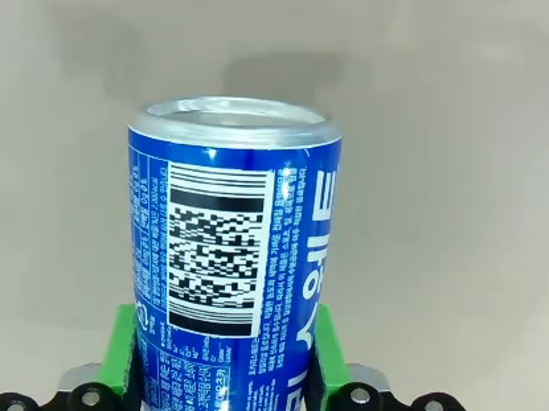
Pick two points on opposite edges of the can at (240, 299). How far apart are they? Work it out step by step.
Real size: about 4.5 cm
Opposite edges: (135, 299), (318, 299)
Apparent size = 318 - 135 = 183 px
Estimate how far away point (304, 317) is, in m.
0.11
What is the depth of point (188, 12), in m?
0.15
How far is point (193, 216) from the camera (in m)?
0.10
